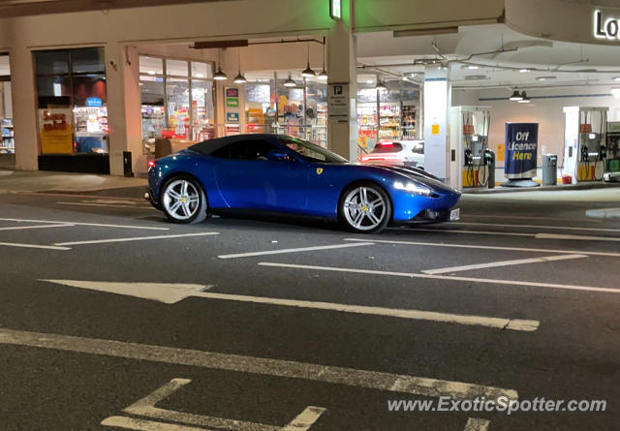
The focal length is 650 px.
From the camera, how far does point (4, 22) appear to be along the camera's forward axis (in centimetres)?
2006

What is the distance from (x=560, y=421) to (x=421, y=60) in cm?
1979

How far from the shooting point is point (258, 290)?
19.9 ft

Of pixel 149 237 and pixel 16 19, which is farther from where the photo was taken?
pixel 16 19

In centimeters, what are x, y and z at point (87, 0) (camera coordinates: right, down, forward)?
(-655, -633, 1908)

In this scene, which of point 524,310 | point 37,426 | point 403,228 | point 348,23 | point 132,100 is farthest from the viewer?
point 132,100

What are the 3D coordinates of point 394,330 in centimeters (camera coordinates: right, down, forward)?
(64, 87, 488)

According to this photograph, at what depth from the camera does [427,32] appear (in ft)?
53.5

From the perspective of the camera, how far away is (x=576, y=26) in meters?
18.5

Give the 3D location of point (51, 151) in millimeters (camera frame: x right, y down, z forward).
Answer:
(-8159, -2021, 20469)

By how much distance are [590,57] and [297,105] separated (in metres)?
11.6

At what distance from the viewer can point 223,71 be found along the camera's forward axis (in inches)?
988

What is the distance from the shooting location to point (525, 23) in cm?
1698

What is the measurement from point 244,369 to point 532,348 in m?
1.99

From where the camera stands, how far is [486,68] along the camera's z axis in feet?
84.3

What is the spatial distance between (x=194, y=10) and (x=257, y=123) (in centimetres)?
938

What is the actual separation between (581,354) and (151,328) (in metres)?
3.10

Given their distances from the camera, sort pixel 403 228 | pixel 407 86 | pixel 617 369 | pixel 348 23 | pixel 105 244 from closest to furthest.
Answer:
pixel 617 369 < pixel 105 244 < pixel 403 228 < pixel 348 23 < pixel 407 86

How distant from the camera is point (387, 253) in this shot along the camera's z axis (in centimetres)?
784

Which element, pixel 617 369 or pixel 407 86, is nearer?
pixel 617 369

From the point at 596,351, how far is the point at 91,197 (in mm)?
12281

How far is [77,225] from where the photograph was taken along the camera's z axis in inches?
394

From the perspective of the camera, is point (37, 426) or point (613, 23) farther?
point (613, 23)
